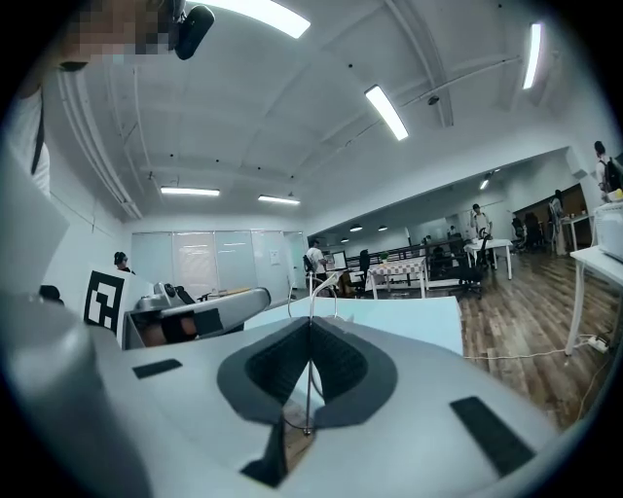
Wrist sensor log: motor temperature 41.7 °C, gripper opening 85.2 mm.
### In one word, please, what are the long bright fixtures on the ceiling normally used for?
Lighting

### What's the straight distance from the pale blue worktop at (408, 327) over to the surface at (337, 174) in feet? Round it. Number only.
15

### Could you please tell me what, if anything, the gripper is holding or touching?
The gripper appears to be holding a thin, pale cable or wire between its dark jaws.

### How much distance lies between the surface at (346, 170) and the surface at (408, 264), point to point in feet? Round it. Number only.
10

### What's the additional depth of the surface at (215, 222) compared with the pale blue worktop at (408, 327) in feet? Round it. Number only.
10

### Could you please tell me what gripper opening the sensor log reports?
The log reports a gripper opening of 85.2 mm.

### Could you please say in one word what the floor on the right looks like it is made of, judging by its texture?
Wood

